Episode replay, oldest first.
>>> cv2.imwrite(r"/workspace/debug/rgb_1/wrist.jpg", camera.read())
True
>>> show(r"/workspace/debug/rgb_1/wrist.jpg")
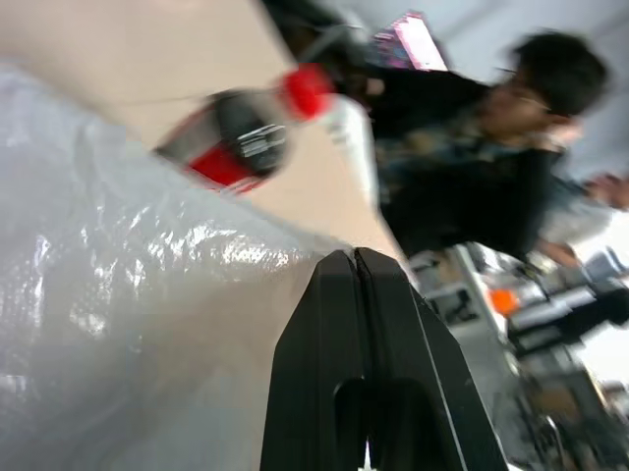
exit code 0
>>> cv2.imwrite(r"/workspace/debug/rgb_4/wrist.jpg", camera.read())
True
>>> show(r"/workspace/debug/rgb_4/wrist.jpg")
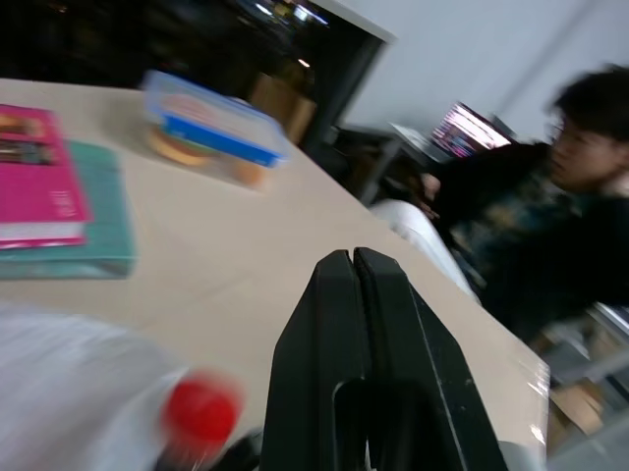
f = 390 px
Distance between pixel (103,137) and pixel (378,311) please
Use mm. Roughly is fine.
521

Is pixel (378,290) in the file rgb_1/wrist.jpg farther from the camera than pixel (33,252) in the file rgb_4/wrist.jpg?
nope

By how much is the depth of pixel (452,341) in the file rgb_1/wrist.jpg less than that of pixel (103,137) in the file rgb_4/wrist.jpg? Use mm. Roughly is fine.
421

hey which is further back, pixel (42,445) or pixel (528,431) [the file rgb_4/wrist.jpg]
pixel (528,431)

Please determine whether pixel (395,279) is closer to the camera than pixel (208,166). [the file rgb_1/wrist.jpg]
yep

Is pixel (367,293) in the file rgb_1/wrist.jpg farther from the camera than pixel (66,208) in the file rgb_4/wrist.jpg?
nope

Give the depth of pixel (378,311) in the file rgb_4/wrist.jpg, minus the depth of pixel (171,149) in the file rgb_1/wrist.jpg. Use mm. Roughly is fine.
-182

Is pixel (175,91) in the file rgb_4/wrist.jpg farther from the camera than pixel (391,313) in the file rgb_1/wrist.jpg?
yep

